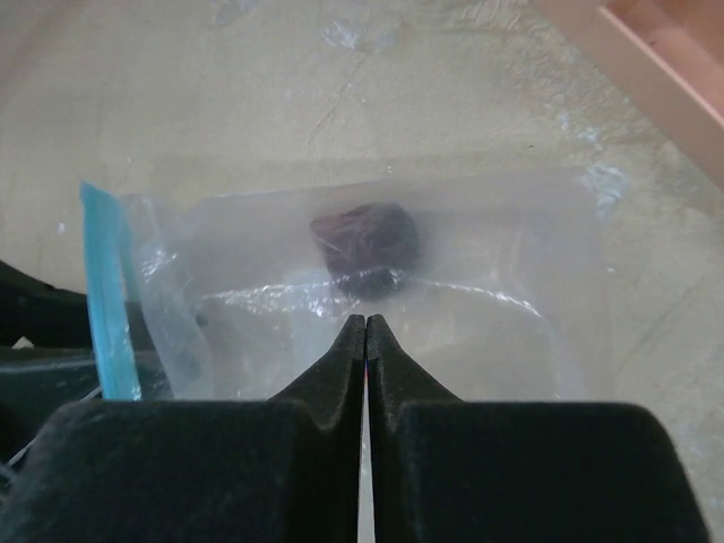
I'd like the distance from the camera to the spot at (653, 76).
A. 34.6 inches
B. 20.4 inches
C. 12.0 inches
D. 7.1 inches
D.
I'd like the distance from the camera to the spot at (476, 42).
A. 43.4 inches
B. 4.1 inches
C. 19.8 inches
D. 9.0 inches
D.
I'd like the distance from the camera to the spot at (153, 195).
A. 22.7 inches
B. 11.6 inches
B.
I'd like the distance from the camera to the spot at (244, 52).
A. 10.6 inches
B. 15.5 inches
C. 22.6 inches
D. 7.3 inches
A.
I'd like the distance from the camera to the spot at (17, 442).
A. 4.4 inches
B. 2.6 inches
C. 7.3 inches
C.
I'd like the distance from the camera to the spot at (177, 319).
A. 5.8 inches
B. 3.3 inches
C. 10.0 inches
C.
